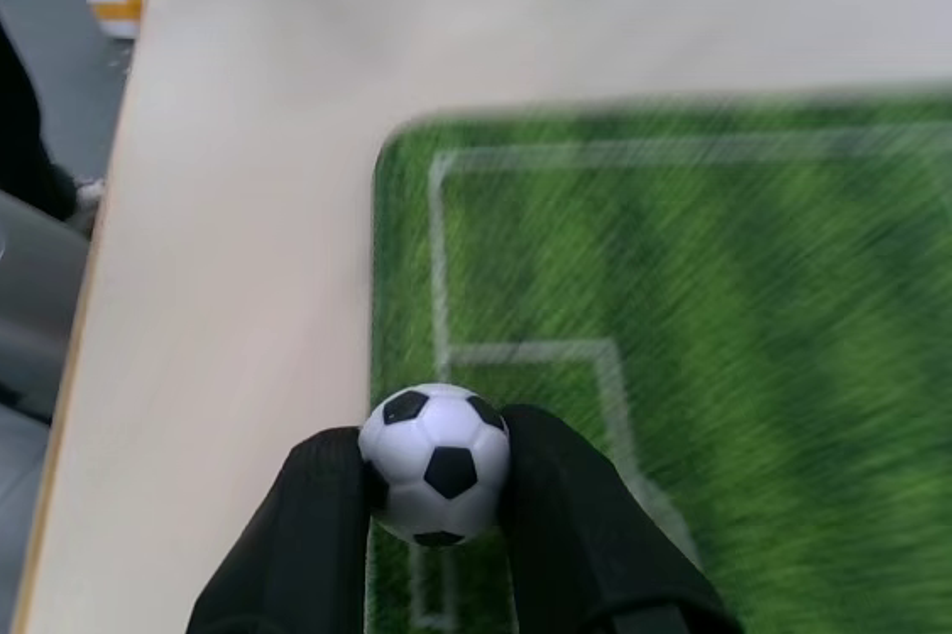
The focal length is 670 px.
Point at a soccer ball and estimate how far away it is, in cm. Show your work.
Pixel: (435, 464)
Endpoints: (428, 386), (441, 546)
Apparent size = sqrt((441 - 428)^2 + (546 - 386)^2) = 161 px
Real size ≈ 2.1 cm
Distance from the camera = focal length * real size / apparent size = 670 * 2.1 / 161 = 8.7 cm
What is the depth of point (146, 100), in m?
0.16
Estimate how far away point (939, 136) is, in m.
0.14
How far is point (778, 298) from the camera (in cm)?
12.8
